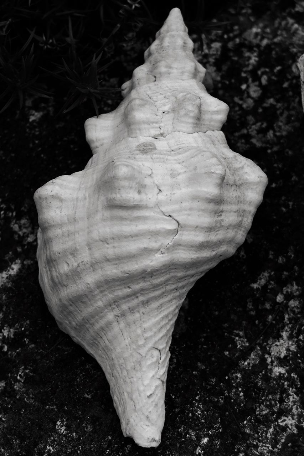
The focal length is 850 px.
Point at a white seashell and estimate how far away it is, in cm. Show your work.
Location: (143, 225)
Edge pixels: (123, 433), (178, 11)
Apparent size = √((178 - 123)² + (433 - 11)²) = 426 px
Actual size ≈ 27.0 cm
Distance from the camera = focal length · actual size / apparent size = 850 · 27.0 / 426 = 53.9 cm
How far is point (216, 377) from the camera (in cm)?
58.3
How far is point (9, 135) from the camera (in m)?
0.64
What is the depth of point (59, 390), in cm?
57.7
